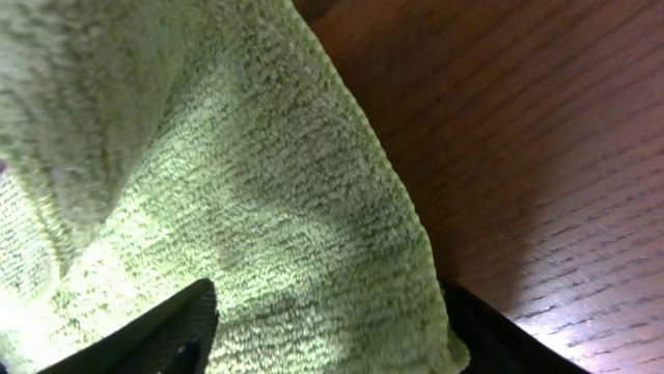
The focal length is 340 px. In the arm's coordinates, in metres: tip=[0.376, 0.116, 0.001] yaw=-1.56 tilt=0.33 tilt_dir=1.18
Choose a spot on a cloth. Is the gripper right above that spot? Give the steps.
Cloth: pixel (199, 169)
Going straight down, the gripper lands at: (328, 309)
Gap right in the picture ≈ -0.040 m
Gap up in the picture ≈ 0.036 m
Picture right, in the arm's axes = (cos(yaw), sin(yaw)) = (cos(-1.56), sin(-1.56)) = (0.011, -1.000)
Picture up, in the arm's axes = (-sin(yaw), cos(yaw)) = (1.000, 0.011)
Move = gap right × picture right + gap up × picture up = -0.040 × (0.011, -1.000) + 0.036 × (1.000, 0.011) = (0.036, 0.040) m
Goal = tip + move = (0.376, 0.116) + (0.036, 0.040) = (0.412, 0.156) m
Length of the move = √(0.036² + 0.040²) = 0.054 m
Lined up (within 0.02 m)? 0.054 ≥ 0.02, so no
